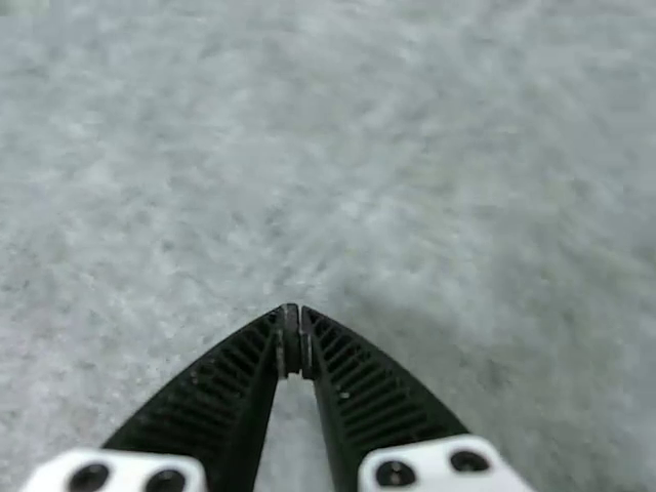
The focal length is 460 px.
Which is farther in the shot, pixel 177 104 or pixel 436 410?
pixel 177 104

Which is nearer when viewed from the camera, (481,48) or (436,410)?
(436,410)

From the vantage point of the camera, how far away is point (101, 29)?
5.84 inches

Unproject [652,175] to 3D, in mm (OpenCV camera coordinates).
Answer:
(107, -20, 148)

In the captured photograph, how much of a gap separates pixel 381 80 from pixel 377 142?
0.066 ft

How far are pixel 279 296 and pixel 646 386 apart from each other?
0.399 ft

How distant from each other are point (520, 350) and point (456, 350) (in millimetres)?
20

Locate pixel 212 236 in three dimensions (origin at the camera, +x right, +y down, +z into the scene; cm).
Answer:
(-3.2, -0.1, 14.7)

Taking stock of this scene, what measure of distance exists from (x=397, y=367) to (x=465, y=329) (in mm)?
60

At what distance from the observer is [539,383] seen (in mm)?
150

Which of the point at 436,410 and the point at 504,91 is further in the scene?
the point at 504,91

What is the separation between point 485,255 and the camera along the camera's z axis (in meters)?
0.149

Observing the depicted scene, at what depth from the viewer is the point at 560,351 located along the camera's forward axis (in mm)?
150

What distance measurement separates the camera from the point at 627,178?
0.148m

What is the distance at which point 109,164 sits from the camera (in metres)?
0.147

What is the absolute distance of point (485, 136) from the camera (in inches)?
5.87

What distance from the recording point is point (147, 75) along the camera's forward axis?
148mm

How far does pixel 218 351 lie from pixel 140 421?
0.023 meters

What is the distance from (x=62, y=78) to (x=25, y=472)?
0.125 meters

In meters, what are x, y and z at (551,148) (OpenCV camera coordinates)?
(0.075, -0.029, 0.149)

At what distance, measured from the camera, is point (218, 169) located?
148mm
